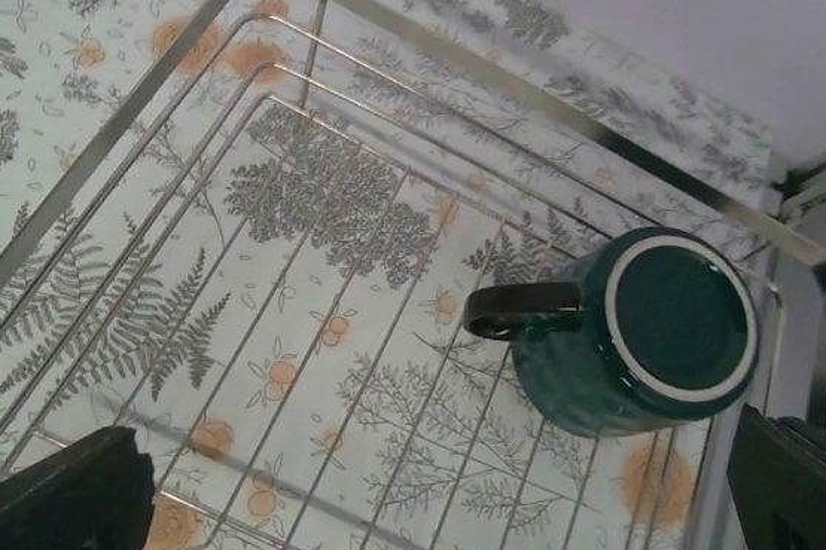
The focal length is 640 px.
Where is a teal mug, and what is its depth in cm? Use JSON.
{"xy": [634, 336], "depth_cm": 25.3}
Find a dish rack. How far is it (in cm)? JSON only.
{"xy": [362, 463], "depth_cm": 31.8}
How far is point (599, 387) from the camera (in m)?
0.262
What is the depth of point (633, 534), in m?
0.341
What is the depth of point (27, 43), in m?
0.346
